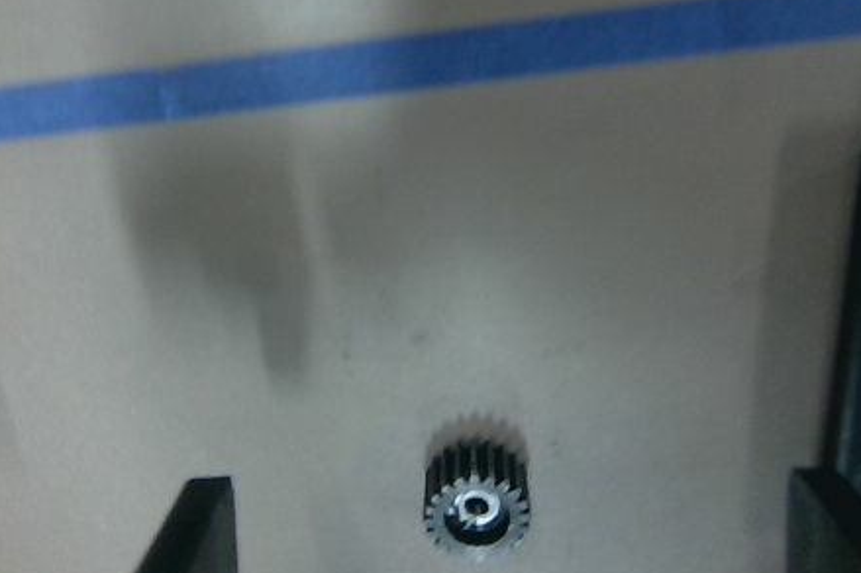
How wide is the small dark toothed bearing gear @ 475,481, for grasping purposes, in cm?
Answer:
2.1
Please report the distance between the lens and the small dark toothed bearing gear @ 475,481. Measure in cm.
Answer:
17.9
